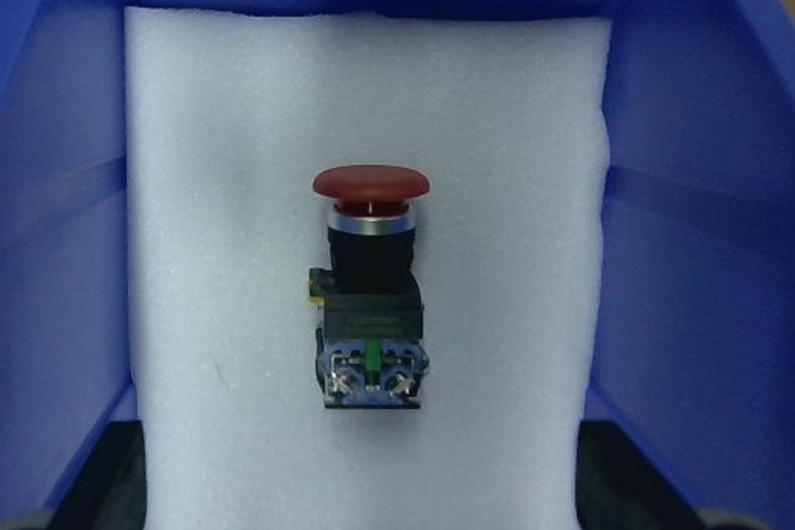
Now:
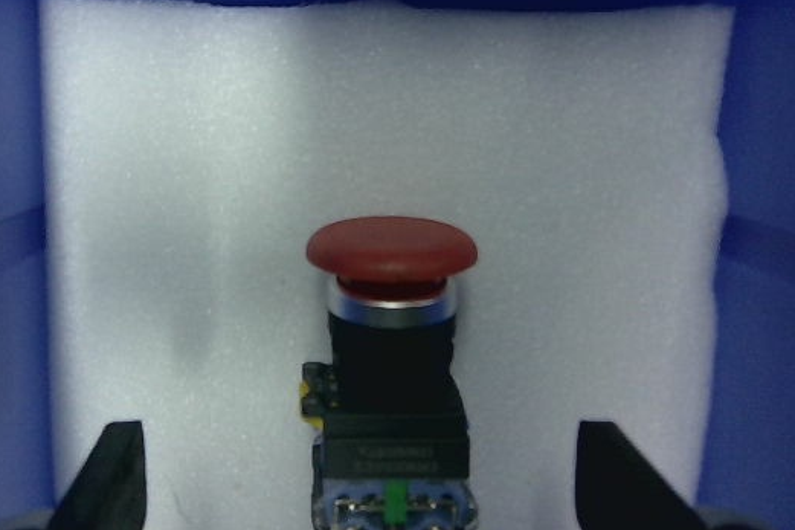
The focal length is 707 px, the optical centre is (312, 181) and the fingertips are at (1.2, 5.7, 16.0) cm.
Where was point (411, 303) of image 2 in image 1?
[384, 218]
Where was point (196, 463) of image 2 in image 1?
[232, 343]
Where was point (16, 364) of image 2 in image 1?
[109, 266]
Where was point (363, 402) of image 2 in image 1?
[351, 288]
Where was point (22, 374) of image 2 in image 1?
[112, 275]
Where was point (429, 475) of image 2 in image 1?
[396, 336]
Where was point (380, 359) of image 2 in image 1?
[363, 257]
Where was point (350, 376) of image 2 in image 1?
[343, 271]
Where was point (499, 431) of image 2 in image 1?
[448, 320]
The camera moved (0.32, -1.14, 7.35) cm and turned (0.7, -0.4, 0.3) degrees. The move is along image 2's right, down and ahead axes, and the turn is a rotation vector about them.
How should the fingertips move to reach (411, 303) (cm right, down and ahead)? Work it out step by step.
Same point in image 1: (384, 218)
Lens distortion: small
Without the rotation = (384, 218) rotated by (-0.7, 0.4, -0.3) degrees = (389, 226)
Shift in y = 226 - 303 = -77 px
Pixels from centre = 226 - 181 = 45 px
Depth = (focal length × move down - pixels from centre × move ahead) / shift = (707 × (-1.14) - 45 × 7.35) / (-77) = (-805.98 - 330.75) / (-77) = -1136.73 / (-77) = 14.8 cm
Right of the camera = (x - centre x) × depth / focal length = (411 - 312) × 14.8 / 707 = 2.1 cm
Down from the camera = (y - centre y) × depth / focal length = (303 - 181) × 14.8 / 707 = 2.6 cm
Offset = (right, down, depth) - fingertips = (2.1, 2.6, 14.8) - (1.2, 5.7, 16.0) = (0.9, -3.1, -1.2) cm
Is that point where the fingertips would close? no
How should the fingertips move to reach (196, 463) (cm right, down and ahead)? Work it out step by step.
Same point in image 1: (232, 343)
Lens distortion: small
Without the rotation = (232, 343) rotated by (-0.7, 0.4, -0.3) degrees = (238, 352)
Shift in y = 352 - 463 = -111 px
Pixels from centre = 352 - 181 = 171 px
Depth = (focal length × move down - pixels from centre × move ahead) / shift = (707 × (-1.14) - 171 × 7.35) / (-111) = (-805.98 - 1256.85) / (-111) = -2062.83 / (-111) = 18.6 cm
Right of the camera = (x - centre x) × depth / focal length = (196 - 312) × 18.6 / 707 = -3.1 cm
Down from the camera = (y - centre y) × depth / focal length = (463 - 181) × 18.6 / 707 = 7.4 cm
Offset = (right, down, depth) - fingertips = (-3.1, 7.4, 18.6) - (1.2, 5.7, 16.0) = (-4.3, 1.7, 2.6) cm
Is that point where the fingertips would close? no
